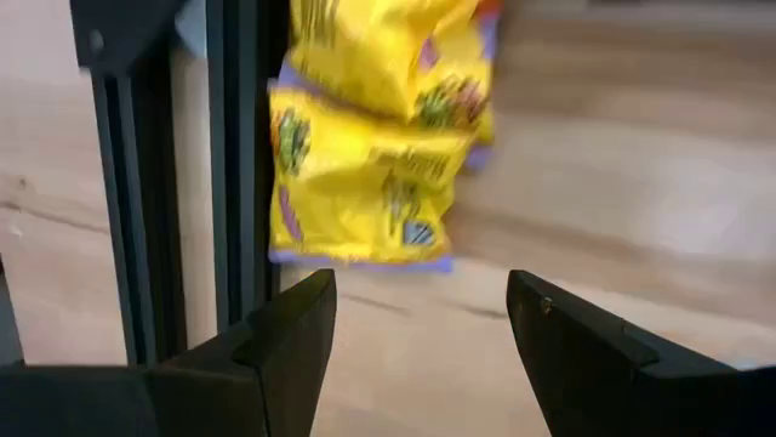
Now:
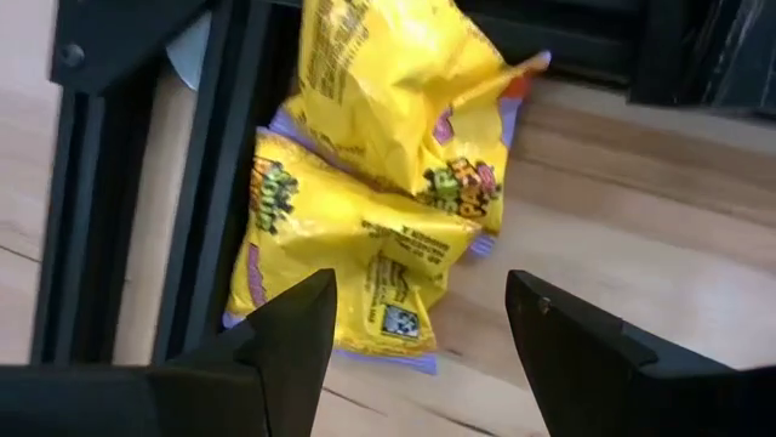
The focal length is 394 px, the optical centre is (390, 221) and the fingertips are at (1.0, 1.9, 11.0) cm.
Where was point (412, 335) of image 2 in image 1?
[429, 241]
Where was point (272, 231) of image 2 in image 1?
[295, 172]
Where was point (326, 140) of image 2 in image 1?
[328, 82]
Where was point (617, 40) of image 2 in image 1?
out of view
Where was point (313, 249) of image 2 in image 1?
[331, 182]
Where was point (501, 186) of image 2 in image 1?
[490, 95]
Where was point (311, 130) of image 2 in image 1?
[312, 76]
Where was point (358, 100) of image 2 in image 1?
[346, 46]
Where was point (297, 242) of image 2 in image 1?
[317, 178]
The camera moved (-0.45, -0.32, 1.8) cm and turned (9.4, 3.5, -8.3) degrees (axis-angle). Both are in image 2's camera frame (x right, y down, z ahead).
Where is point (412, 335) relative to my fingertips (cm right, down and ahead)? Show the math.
In image 1: (429, 241)
Lens distortion: small
With the camera's turn undone = (429, 241) rotated by (-9.4, -3.5, 8.3) degrees = (397, 310)
Shift in y = 310 - 335 = -25 px
Pixels from centre = 310 - 221 = 89 px
Depth = (focal length * move down - pixels from centre * move ahead) / shift = (394 * (-0.32) - 89 * 1.8) / (-25) = (-126.08 - 160.2) / (-25) = -286.28 / (-25) = 11.5 cm
Right of the camera = (x - centre x) * depth / focal length = (412 - 390) * 11.5 / 394 = 0.6 cm
Down from the camera = (y - centre y) * depth / focal length = (335 - 221) * 11.5 / 394 = 3.3 cm
Offset = (right, down, depth) - fingertips = (0.6, 3.3, 11.5) - (1.0, 1.9, 11.0) = (-0.4, 1.4, 0.5) cm
If I closed now, would that point be between the fingertips? maybe
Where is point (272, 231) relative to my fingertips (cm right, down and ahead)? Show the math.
In image 1: (295, 172)
Lens distortion: small, but the shift is too small to rely on once the turn is undone
Depth ≈ 11.6 cm
Right of the camera = (x - centre x) * depth / focal length = (272 - 390) * 11.6 / 394 = -3.5 cm
Down from the camera = (y - centre y) * depth / focal length = (231 - 221) * 11.6 / 394 = 0.3 cm
Offset = (right, down, depth) - fingertips = (-3.5, 0.3, 11.6) - (1.0, 1.9, 11.0) = (-4.5, -1.6, 0.6) cm
If I closed now, would that point be between the fingertips? maybe
